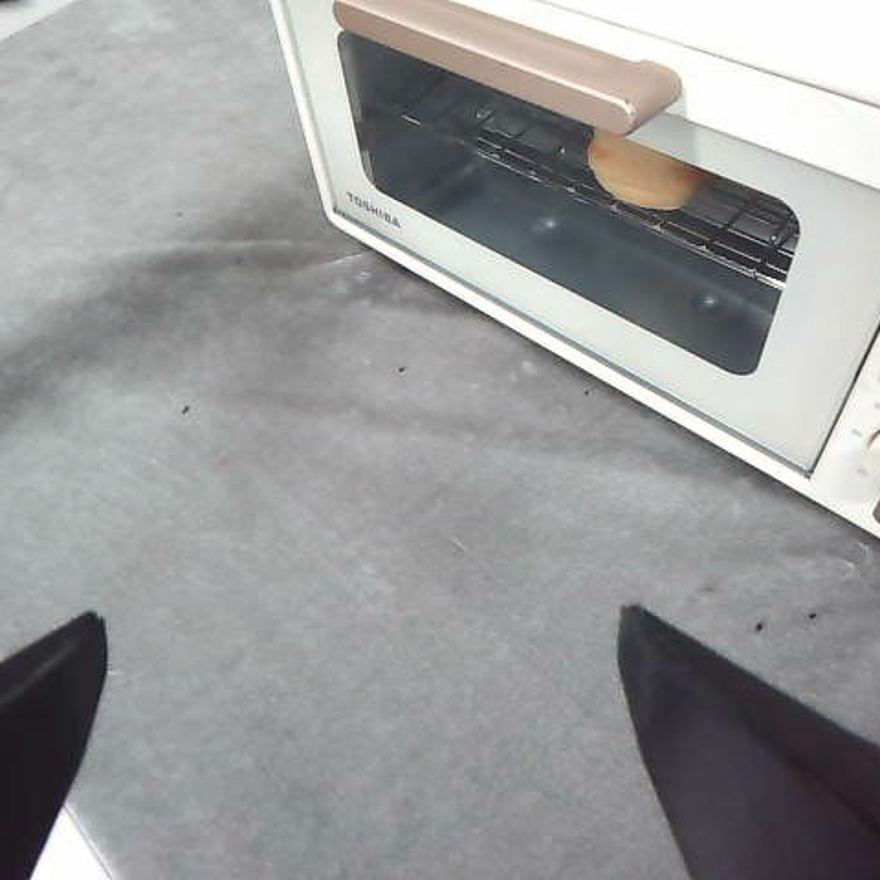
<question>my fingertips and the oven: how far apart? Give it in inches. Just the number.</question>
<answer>8.8</answer>
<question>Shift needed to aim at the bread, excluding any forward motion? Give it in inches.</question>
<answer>right: 4.6 and up: 2.0</answer>
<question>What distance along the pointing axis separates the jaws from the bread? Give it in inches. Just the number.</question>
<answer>10.2</answer>
